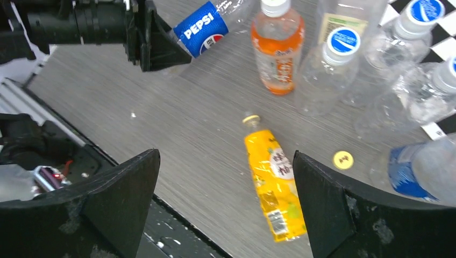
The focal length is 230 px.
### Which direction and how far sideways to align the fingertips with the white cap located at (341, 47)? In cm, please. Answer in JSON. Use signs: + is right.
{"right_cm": 11.0}

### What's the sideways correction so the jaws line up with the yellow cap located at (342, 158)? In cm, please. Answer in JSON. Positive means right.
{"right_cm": 19.0}

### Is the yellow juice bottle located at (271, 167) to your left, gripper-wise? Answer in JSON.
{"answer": false}

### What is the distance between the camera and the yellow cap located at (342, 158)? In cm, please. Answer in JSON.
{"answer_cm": 38.2}

